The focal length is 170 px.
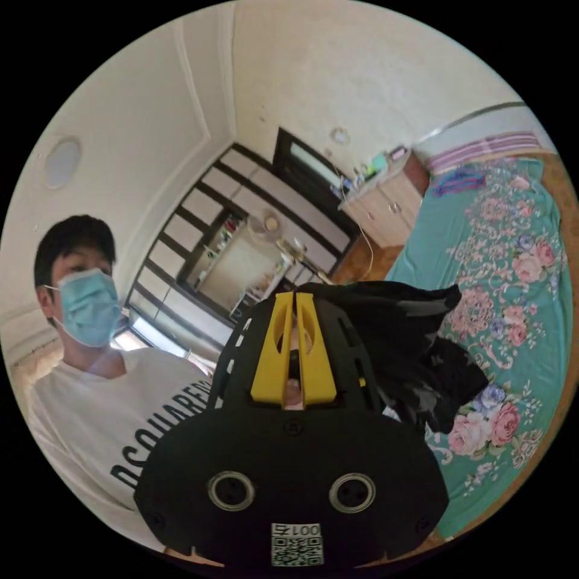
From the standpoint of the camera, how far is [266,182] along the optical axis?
226.5 cm

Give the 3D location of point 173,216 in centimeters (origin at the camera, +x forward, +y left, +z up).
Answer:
(205.4, 179.4, 118.9)

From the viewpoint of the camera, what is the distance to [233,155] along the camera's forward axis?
6.769 ft

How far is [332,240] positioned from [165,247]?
2.637m

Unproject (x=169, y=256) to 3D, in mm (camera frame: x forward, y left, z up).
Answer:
(2155, 1862, 595)

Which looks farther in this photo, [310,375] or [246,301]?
[246,301]

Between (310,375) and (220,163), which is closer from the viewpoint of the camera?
(310,375)

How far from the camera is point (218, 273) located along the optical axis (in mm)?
2630

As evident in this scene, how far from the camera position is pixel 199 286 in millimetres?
2573

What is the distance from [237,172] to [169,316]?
249.3 centimetres

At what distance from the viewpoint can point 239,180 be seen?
217.9cm

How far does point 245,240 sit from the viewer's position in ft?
8.630

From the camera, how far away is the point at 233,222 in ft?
8.200

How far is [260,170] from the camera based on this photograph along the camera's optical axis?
2.214 m

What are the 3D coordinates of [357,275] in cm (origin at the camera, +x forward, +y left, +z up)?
(199.9, -82.7, 23.8)

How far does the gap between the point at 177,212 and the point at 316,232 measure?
2198 millimetres

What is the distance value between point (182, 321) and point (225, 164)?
256.6 cm

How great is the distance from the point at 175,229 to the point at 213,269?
35.22 inches

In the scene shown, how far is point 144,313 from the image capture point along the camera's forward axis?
214.5cm

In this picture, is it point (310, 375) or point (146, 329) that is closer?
point (310, 375)

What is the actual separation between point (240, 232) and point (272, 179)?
3.244ft
